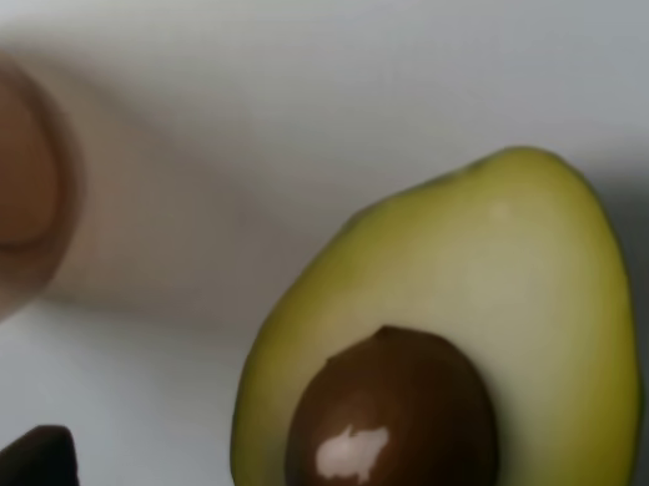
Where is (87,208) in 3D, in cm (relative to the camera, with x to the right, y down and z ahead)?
(-5.2, -0.8, 17.0)

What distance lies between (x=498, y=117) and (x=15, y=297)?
0.351 feet

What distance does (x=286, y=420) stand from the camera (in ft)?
0.423

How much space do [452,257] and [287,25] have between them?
56 mm

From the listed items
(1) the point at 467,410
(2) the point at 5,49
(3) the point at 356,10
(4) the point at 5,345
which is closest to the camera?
(1) the point at 467,410

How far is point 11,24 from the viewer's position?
16.1 centimetres

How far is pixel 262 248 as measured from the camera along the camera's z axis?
0.526ft

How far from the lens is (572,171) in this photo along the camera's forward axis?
0.368 ft

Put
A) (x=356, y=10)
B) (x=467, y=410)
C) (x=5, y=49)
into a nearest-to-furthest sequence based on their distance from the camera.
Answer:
(x=467, y=410) → (x=356, y=10) → (x=5, y=49)

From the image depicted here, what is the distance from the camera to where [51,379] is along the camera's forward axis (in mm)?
191

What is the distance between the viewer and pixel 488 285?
0.116m

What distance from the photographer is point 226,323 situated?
0.169 meters

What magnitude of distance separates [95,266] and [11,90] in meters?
0.042

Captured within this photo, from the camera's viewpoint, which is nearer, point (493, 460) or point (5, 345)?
point (493, 460)

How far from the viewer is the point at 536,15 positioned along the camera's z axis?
0.129 meters

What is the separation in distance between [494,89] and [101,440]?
129 millimetres

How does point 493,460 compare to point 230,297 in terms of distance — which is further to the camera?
point 230,297

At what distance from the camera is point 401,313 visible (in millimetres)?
122

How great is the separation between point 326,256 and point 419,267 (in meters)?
0.018

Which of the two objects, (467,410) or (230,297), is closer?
(467,410)

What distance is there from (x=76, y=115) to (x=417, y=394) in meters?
0.097

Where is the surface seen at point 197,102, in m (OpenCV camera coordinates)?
(-0.025, -0.028, 0.154)

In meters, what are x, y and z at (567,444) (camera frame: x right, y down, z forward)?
(0.036, 0.030, 0.111)
